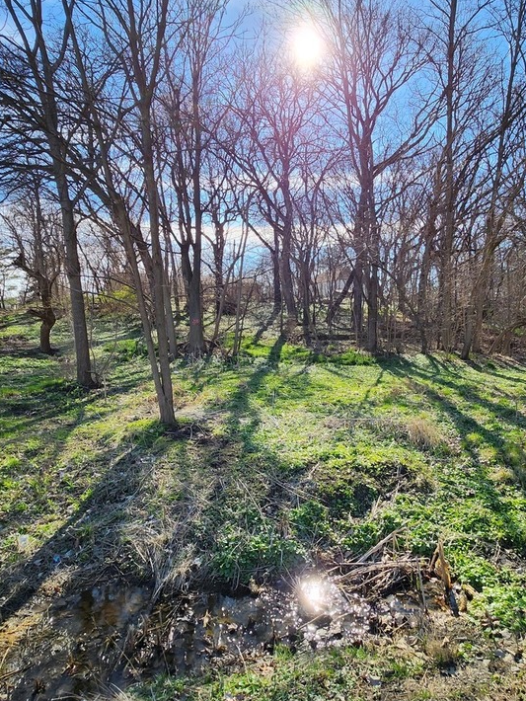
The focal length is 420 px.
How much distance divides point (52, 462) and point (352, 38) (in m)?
15.1

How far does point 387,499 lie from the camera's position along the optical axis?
431cm

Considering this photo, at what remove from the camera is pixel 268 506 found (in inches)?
167

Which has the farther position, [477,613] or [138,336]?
[138,336]

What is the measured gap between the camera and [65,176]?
5.30 meters

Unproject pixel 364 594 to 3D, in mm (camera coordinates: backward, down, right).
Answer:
(-3260, 1929, 820)

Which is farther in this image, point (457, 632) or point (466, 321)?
point (466, 321)

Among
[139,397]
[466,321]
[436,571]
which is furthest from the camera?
[466,321]

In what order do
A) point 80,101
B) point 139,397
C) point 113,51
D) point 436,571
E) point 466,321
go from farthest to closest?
point 466,321, point 139,397, point 113,51, point 80,101, point 436,571

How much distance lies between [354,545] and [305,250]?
58.2 feet

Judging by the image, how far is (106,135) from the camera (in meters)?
5.29

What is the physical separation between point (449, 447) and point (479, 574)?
7.49 feet

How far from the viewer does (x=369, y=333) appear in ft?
45.8

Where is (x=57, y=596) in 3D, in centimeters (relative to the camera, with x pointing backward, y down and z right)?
(-350, 194, -159)

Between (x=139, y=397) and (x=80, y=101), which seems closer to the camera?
(x=80, y=101)

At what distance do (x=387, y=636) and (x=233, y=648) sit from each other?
1.06m

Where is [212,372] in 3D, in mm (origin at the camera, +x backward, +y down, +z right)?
(-10811, 562, -1191)

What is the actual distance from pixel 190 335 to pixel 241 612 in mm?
10464

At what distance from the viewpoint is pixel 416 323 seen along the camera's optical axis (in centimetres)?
1461

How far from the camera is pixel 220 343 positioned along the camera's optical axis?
14.6 meters

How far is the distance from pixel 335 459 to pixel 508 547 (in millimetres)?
1982

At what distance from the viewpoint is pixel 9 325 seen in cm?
2135

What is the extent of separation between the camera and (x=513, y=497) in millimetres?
4123
